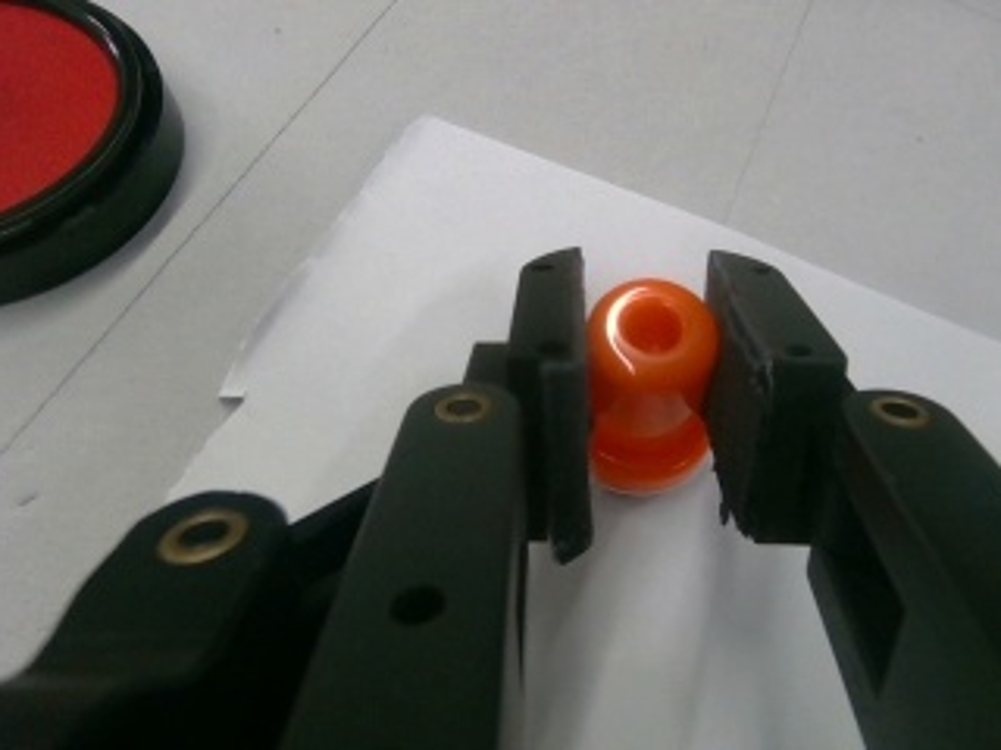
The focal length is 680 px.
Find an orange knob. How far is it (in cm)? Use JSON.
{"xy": [649, 320], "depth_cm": 9.5}
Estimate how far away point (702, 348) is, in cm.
9.4
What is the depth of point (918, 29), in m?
0.182
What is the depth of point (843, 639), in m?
0.074
